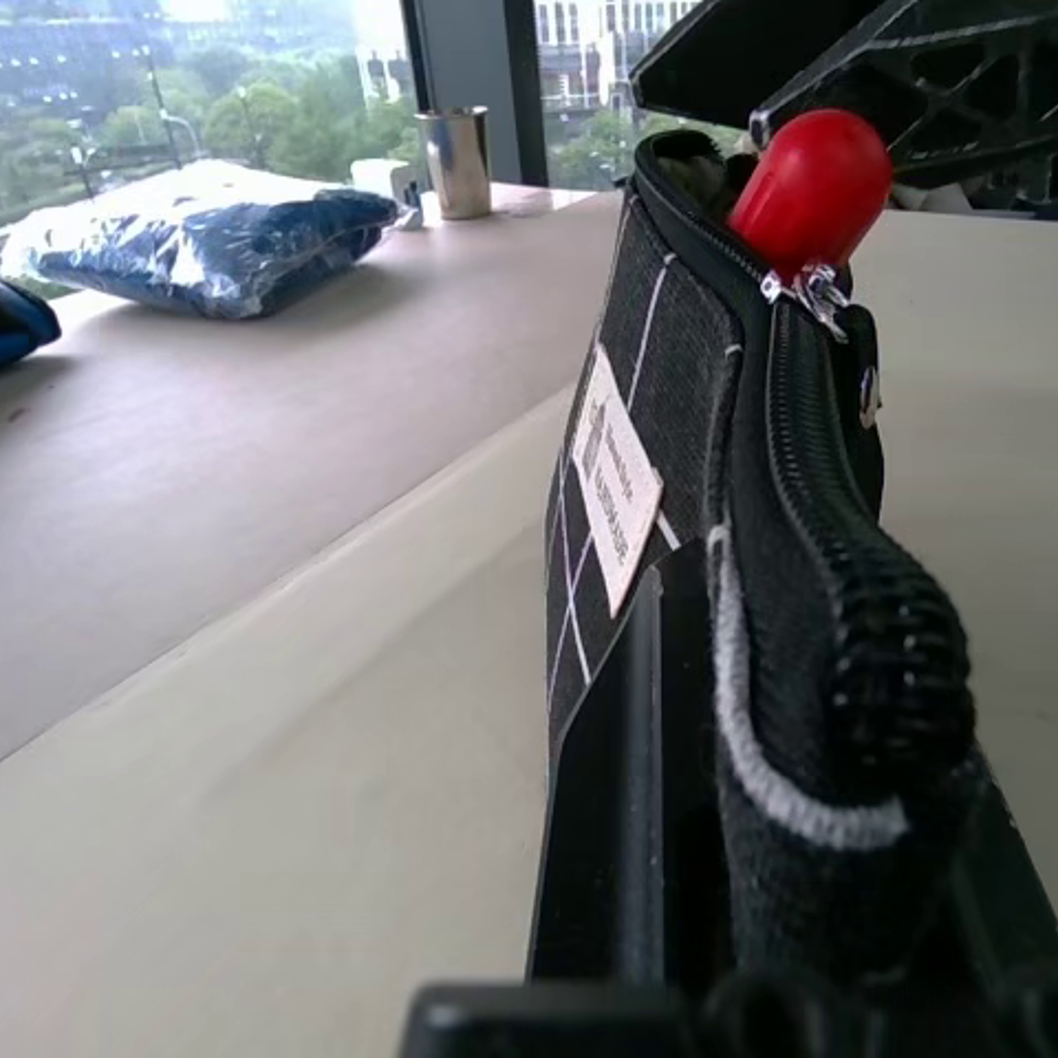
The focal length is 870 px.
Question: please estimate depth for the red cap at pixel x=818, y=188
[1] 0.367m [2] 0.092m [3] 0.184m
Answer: 2

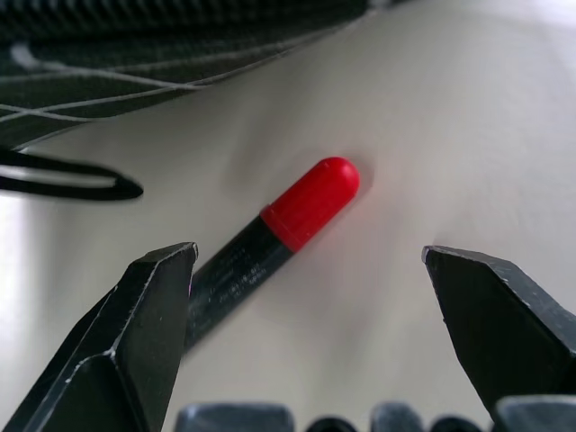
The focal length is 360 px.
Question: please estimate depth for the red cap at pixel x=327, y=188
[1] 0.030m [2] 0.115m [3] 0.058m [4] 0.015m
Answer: 2

